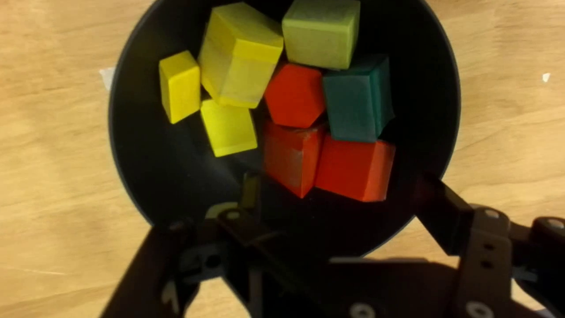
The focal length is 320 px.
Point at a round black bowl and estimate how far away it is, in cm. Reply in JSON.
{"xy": [176, 163], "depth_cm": 19.9}
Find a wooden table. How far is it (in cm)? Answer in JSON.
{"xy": [58, 168], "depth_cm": 22.2}
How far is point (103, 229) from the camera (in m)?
0.25
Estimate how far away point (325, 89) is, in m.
0.17
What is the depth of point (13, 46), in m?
0.19
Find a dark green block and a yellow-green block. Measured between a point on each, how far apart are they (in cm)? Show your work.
Dark green block: at (350, 105), depth ≈ 17.2 cm
Yellow-green block: at (320, 41), depth ≈ 16.0 cm
Offset in the image plane ≈ 3.4 cm
Depth offset = 17.2 − 16.0 = 1.2 cm
Straight-line distance = √(offset in the image plane² + depth offset²) = √(3.4² + 1.2²) = 3.6 cm
